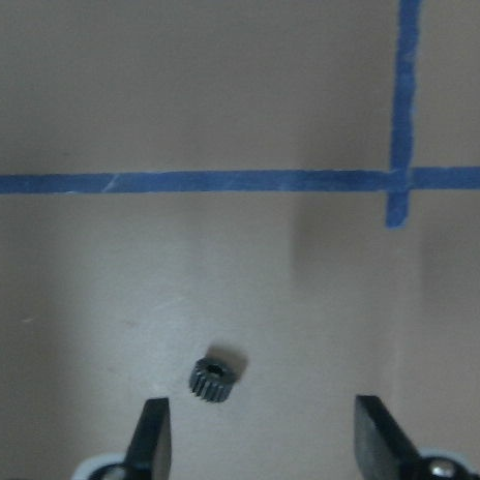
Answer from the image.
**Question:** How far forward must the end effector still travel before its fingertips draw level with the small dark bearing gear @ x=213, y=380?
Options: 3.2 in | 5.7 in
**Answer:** 3.2 in

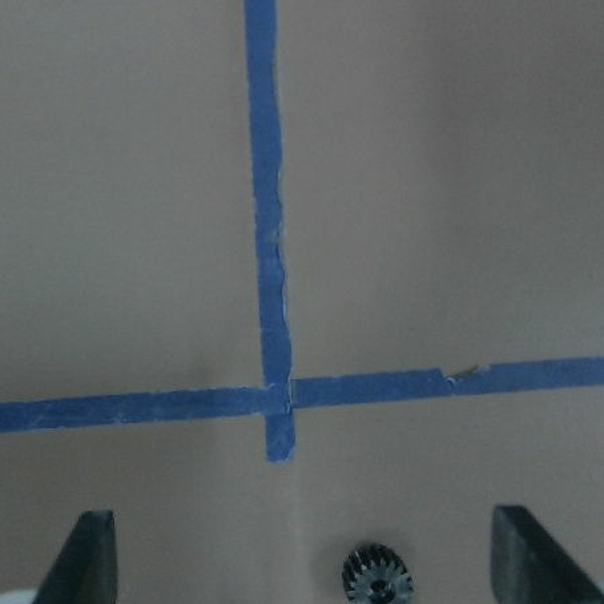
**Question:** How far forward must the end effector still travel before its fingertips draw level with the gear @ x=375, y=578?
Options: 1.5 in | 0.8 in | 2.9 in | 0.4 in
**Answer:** 1.5 in

